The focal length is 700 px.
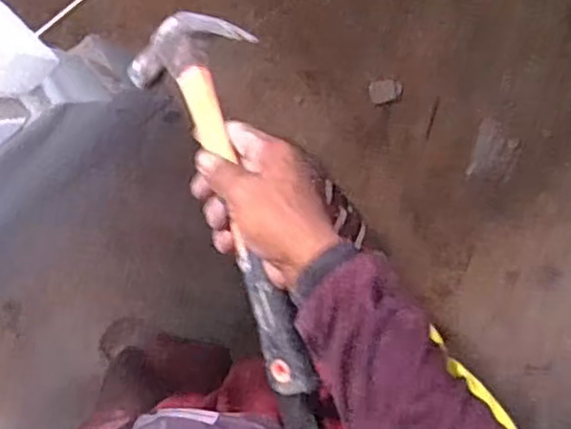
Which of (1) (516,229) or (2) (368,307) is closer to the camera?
(2) (368,307)

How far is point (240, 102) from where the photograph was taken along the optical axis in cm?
125.7

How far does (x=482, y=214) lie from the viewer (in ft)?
4.098

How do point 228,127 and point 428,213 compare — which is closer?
point 228,127

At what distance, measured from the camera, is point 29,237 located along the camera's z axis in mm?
1297

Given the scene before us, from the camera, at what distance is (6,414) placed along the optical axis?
4.388 ft

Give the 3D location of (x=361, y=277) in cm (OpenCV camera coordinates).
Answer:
(4.6, 3.8, 42.3)

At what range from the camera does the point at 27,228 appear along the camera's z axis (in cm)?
129.4

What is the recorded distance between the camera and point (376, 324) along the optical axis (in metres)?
0.411

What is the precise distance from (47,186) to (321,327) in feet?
3.171

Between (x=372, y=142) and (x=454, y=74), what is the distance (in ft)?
0.584

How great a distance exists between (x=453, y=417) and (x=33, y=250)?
107.8cm

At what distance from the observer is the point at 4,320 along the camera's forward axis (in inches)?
51.86

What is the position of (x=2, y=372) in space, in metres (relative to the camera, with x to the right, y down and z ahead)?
(-0.537, 0.298, 1.324)

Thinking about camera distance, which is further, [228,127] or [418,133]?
[418,133]

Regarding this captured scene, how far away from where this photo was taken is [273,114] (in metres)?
1.250

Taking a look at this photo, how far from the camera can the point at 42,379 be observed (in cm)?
134.5

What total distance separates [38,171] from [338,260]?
96.7 centimetres

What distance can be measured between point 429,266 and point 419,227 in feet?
0.255

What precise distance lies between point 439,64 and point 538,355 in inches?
22.22

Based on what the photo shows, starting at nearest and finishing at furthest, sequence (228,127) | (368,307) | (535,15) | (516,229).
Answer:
(368,307) < (228,127) < (535,15) < (516,229)

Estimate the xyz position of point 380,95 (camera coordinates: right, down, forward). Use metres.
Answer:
(0.162, -0.203, 1.191)

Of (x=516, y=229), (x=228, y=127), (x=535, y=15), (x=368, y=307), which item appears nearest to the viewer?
(x=368, y=307)
